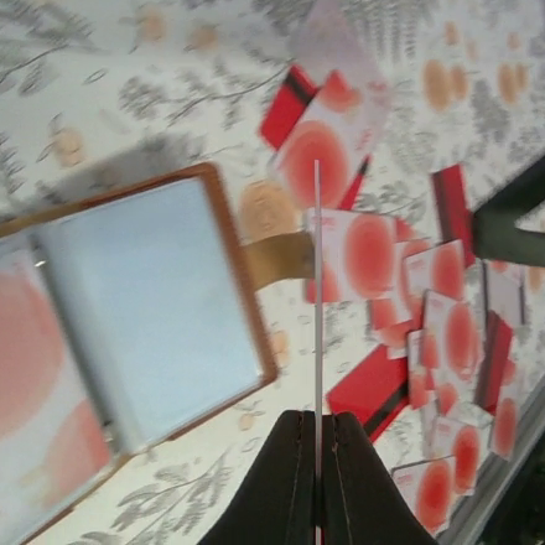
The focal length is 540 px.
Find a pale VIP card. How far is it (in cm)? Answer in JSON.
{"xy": [356, 247], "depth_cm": 33.2}
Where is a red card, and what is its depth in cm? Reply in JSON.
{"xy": [370, 393], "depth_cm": 34.1}
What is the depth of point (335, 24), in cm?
32.4
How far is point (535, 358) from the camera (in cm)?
55.8
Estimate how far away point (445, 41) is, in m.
0.432
